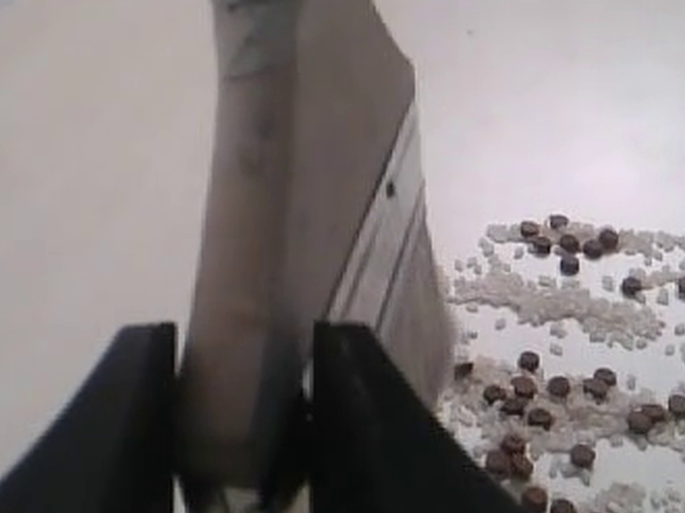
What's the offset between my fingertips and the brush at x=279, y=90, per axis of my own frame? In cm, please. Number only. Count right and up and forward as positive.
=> [+0.2, +3.5, +0.9]
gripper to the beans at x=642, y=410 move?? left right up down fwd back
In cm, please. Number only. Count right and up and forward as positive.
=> [+13.2, -13.8, +18.9]
